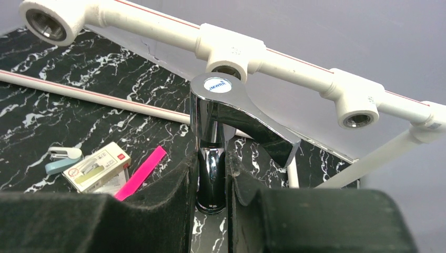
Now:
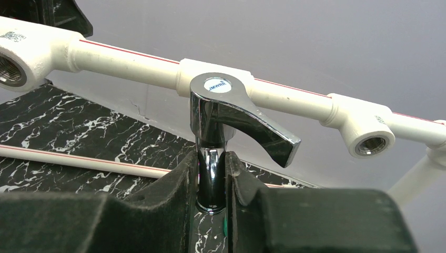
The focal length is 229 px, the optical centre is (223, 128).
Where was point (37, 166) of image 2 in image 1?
[56, 98]
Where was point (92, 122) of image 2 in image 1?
[104, 58]
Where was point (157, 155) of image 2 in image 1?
[166, 97]
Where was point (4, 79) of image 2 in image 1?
[48, 34]
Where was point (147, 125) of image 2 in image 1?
[157, 65]
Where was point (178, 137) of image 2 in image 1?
[186, 80]
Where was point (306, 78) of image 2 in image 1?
[320, 35]
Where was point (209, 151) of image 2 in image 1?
moved
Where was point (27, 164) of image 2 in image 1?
[47, 96]
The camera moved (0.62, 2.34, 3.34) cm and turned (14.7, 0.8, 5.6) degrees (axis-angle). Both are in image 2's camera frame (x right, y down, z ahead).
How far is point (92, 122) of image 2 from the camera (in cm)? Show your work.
Same point in image 1: (104, 58)
Lens distortion: small
Without the rotation = (104, 58) rotated by (-14.7, -0.8, -5.6) degrees = (101, 130)
Parallax in x = 101 - 92 = 9 px, too small to triangulate
Estimated depth ≈ 66.7 cm
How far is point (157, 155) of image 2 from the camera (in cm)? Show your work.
Same point in image 1: (166, 97)
Lens distortion: small
Without the rotation = (166, 97) rotated by (-14.7, -0.8, -5.6) degrees = (163, 162)
Parallax in y = 162 - 155 = 7 px, too small to triangulate
Estimated depth ≈ 62.9 cm
